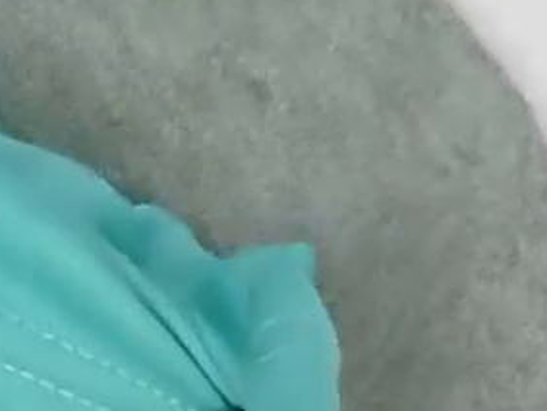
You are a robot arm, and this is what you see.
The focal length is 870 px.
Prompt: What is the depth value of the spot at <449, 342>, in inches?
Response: 13.1in.

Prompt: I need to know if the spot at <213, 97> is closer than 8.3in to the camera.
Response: No.

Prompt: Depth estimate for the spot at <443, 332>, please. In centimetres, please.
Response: 33.3cm.

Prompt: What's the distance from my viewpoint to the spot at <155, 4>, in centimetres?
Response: 28.6cm.

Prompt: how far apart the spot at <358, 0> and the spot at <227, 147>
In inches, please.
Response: 3.0in.

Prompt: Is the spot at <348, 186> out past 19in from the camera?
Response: No.

